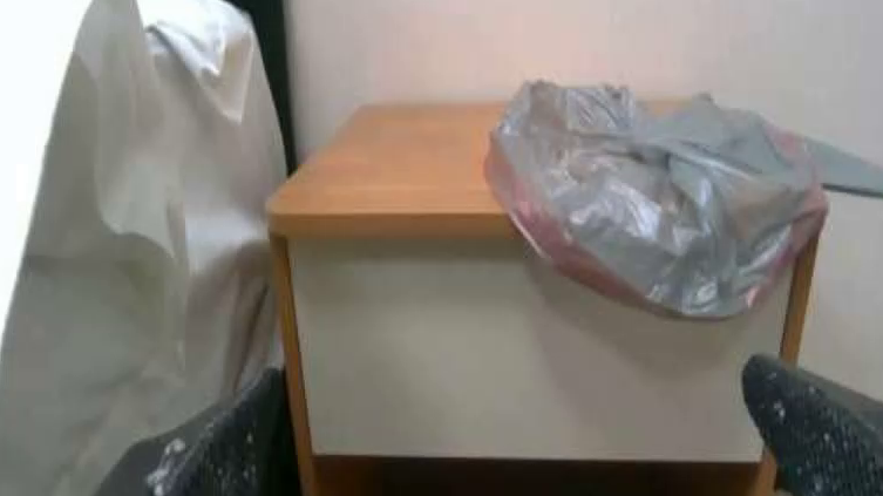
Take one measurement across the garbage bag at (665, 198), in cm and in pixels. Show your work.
Physical span ≈ 22.6 cm
Edge pixels: (492, 141), (804, 245)
Span in the image = √((804 - 492)² + (245 - 141)²) = 329 px
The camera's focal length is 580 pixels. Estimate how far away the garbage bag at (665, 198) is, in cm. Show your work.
Distance from the camera = focal length · physical span / span in the image = 580 · 22.6 / 329 = 39.8 cm
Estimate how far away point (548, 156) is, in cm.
43.7
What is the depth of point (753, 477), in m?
0.49
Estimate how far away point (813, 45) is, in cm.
66.7
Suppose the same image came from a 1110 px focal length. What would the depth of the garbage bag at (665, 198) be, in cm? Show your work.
Distance from the camera = focal length · physical span / span in the image = 1110 · 22.6 / 329 = 76.2 cm
